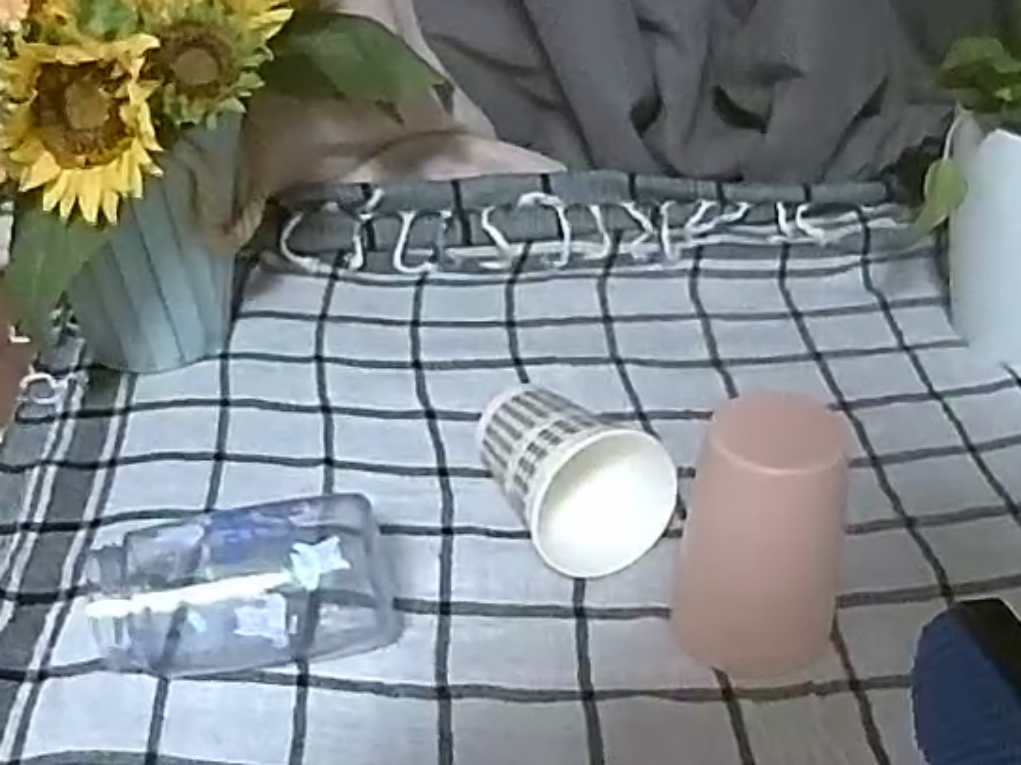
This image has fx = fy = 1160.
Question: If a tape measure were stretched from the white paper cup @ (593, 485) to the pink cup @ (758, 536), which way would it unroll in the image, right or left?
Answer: right

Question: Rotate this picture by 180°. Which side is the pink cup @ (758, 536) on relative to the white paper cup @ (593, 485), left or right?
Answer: left

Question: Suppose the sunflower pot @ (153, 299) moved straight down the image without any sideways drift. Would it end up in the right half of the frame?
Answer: no

